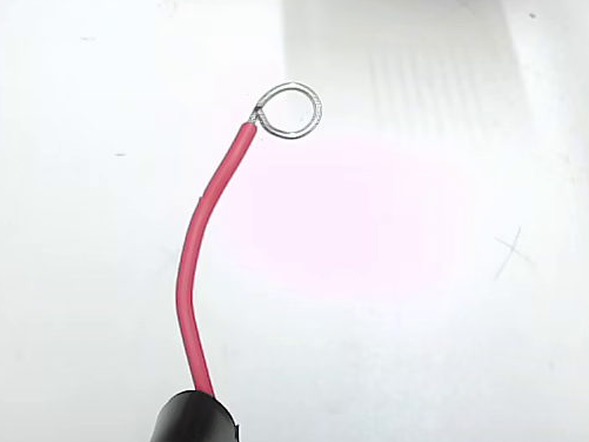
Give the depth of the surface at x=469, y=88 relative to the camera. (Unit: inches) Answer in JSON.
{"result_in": 11.5}
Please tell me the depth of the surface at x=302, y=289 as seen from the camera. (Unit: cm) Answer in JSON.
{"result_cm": 25.1}
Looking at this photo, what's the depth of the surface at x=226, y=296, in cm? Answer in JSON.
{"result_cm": 24.9}
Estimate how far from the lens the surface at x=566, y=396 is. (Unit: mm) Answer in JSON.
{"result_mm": 237}
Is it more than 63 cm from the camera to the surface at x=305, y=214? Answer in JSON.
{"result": false}
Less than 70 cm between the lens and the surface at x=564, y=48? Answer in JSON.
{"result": true}
